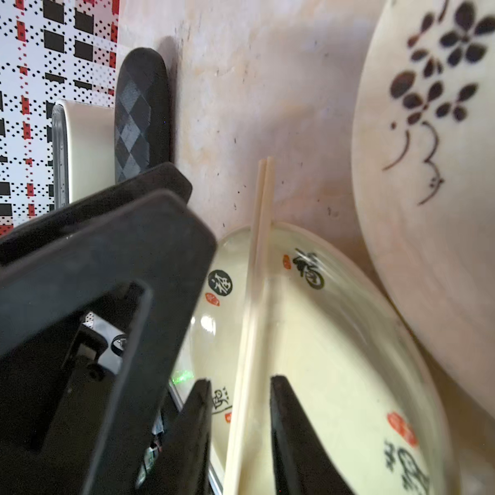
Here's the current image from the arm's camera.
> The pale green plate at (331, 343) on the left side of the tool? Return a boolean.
False
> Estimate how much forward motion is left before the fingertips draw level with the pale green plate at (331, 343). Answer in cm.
2.6 cm
